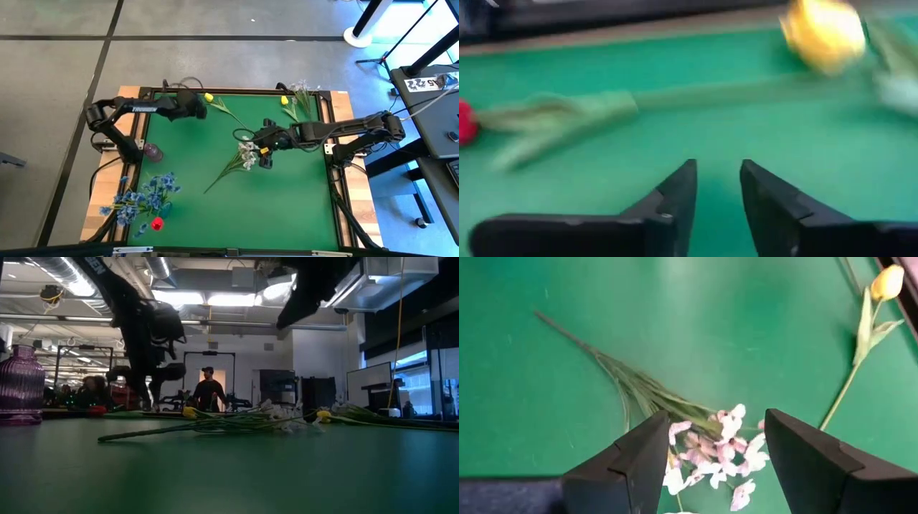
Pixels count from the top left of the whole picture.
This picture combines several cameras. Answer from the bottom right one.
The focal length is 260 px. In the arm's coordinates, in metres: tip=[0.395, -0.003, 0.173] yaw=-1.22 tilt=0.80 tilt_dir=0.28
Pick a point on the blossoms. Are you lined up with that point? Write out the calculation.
Blossoms: pixel (713, 452)
Where the gripper would land if lowered vertically: (686, 467)
Error right in the image ≈ 0.025 m
Error up in the image ≈ 0.012 m
Image right, in the arm's axes = (cos(yaw), sin(yaw)) = (cos(-1.22), sin(-1.22)) = (0.344, -0.939)
Image up, in the arm's axes = (-sin(yaw), cos(yaw)) = (0.939, 0.344)
Move = error right * image right + error up * image up = 0.025 * (0.344, -0.939) + 0.012 * (0.939, 0.344) = (0.020, -0.019) m
Target = tip + move = (0.395, -0.003) + (0.020, -0.019) = (0.415, -0.022) m
Length of the move = sqrt(0.020^2 + (-0.019)^2) = 0.028 m
Lined up (within 0.02 m)? 0.028 >= 0.02, so no
